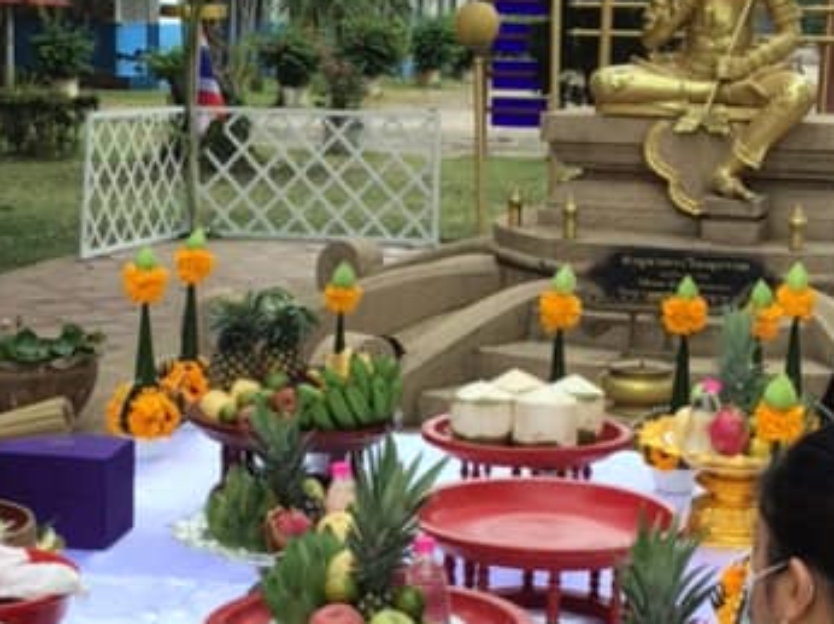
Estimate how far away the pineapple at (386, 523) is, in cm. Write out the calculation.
Edges: (397, 442), (352, 600)
Actual size ~ 26.9 cm
Size in the image = sqrt((397 - 352)**2 + (600 - 442)**2) = 164 px
Focal length ~ 1650 px
Distance = focal length * actual size / size in the image = 1650 * 26.9 / 164 = 270.6 cm
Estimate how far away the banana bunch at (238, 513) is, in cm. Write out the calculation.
Edges: (238, 462), (238, 552)
Actual size ~ 20.2 cm
Size in the image = 552 - 462 = 90 px
Distance = focal length * actual size / size in the image = 1650 * 20.2 / 90 = 370.3 cm
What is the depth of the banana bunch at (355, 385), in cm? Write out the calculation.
Edges: (296, 390), (402, 390)
Actual size ~ 26.3 cm
Size in the image = 402 - 296 = 106 px
Distance = focal length * actual size / size in the image = 1650 * 26.3 / 106 = 409.4 cm
